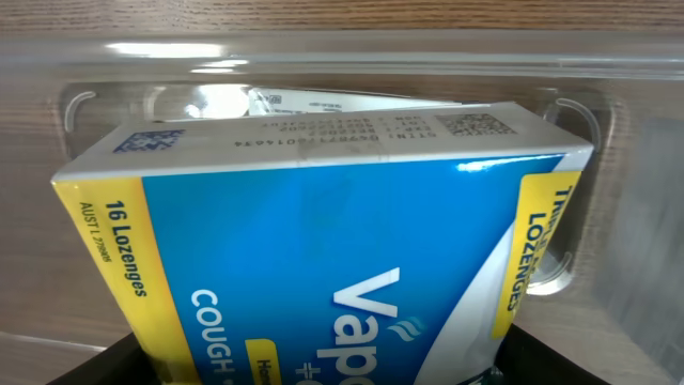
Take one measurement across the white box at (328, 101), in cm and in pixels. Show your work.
Actual span ≈ 9.5 cm
Edge pixels: (248, 101), (437, 101)
Apparent span = 437 - 248 = 189 px
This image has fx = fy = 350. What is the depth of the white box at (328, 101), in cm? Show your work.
Depth = focal length × actual span / apparent span = 350 × 9.5 / 189 = 17.6 cm
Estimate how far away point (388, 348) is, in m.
0.069
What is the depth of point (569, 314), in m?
0.192
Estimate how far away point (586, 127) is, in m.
0.162
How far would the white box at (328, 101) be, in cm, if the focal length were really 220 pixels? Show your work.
Depth = focal length × actual span / apparent span = 220 × 9.5 / 189 = 11.1 cm
